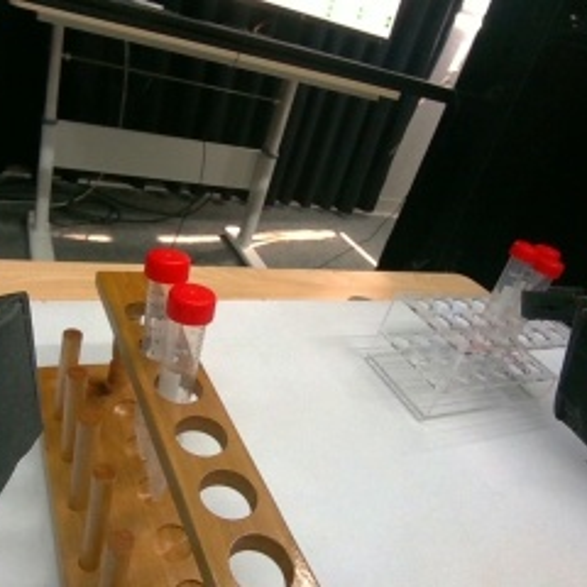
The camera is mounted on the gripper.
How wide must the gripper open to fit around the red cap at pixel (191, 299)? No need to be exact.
About 2 centimetres, judging by the image.

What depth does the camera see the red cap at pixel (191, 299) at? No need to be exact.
The depth is 22 centimetres.

